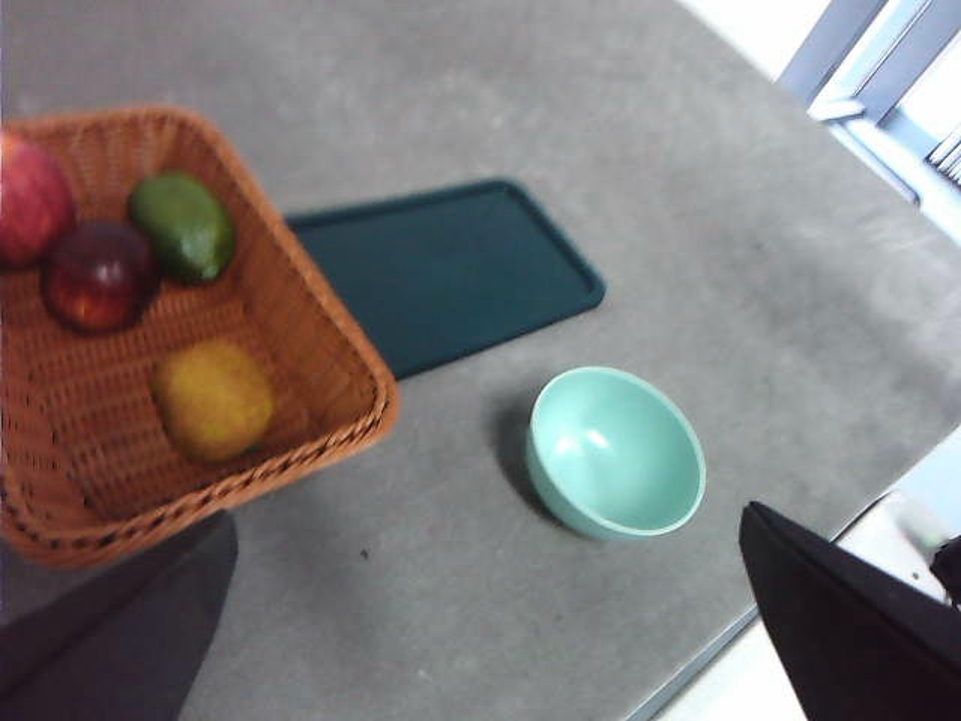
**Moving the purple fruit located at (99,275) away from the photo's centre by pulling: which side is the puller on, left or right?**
Left

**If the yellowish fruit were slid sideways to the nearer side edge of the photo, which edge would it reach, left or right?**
Left

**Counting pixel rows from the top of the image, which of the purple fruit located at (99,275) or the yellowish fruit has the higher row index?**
The yellowish fruit

